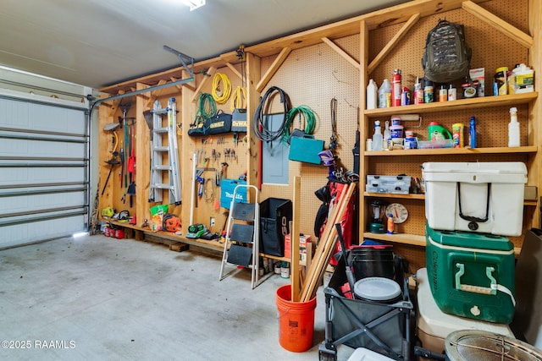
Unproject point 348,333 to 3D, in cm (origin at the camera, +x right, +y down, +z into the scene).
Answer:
(51, 102, 175)

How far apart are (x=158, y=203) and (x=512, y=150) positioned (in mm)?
4876

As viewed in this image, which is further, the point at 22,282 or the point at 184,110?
the point at 184,110

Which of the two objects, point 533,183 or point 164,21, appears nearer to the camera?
point 533,183

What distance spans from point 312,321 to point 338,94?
2.38 metres

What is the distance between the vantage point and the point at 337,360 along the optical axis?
6.03ft

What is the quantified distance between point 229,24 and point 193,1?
60 centimetres

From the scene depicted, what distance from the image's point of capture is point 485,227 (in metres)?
1.59

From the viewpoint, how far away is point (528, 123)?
2213mm

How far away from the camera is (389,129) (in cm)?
269

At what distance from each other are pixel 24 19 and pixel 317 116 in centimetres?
340

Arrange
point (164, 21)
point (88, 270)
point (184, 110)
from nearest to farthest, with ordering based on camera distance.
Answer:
point (164, 21), point (88, 270), point (184, 110)

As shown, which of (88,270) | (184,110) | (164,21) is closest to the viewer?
(164,21)

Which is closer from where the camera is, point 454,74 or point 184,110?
point 454,74

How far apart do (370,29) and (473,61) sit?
1050mm

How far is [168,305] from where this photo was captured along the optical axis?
2525 millimetres

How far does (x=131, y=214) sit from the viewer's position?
17.2 ft

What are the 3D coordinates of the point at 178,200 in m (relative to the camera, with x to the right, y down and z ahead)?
(-1.50, 0.33, 4.27)

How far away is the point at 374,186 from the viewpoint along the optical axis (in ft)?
8.63

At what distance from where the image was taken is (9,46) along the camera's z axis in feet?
11.6

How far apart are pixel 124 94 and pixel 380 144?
4.39 metres

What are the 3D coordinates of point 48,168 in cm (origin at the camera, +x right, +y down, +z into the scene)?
(-408, -22, 484)

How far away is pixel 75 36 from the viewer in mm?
3252
